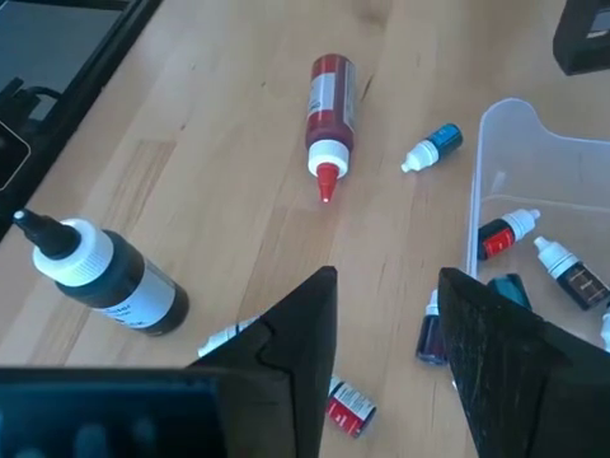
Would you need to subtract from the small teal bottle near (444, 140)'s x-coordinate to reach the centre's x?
Yes
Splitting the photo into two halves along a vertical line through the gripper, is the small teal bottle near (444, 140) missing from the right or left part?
Left
